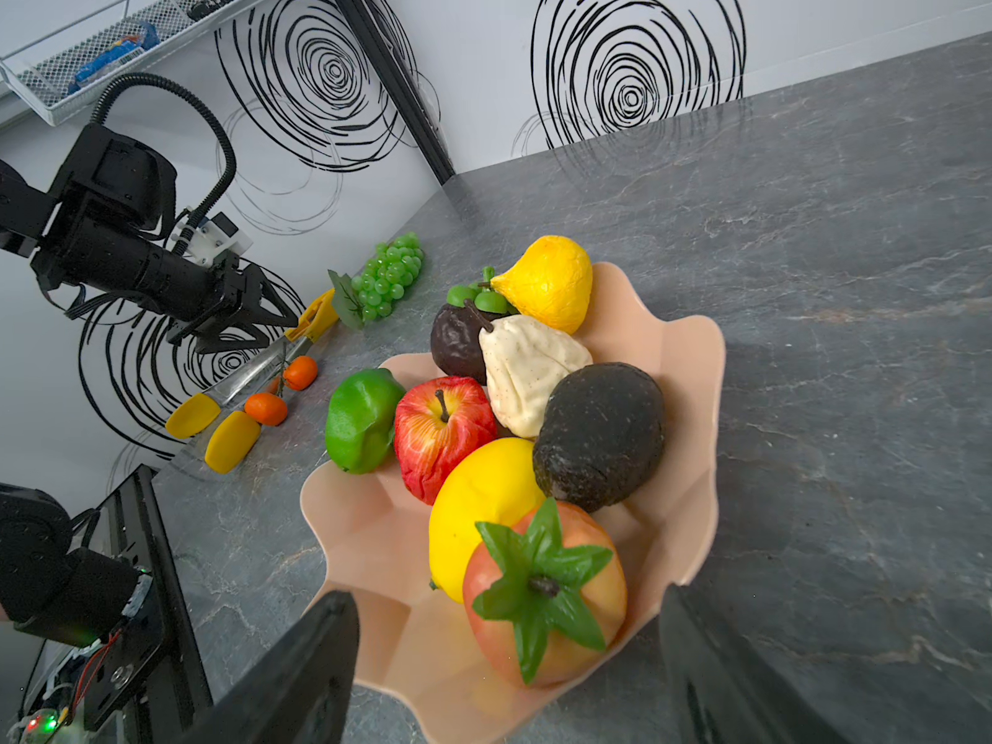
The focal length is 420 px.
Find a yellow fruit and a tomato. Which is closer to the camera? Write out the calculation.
Yellow fruit: at (542, 285), depth ≈ 24.1 cm
Tomato: at (567, 659), depth ≈ 13.1 cm
Compare the depths: 13.1 < 24.1
Answer: tomato
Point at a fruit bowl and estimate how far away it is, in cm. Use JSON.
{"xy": [423, 662], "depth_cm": 18.4}
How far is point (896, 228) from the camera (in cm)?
26.4
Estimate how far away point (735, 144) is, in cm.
42.0
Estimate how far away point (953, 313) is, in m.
0.215
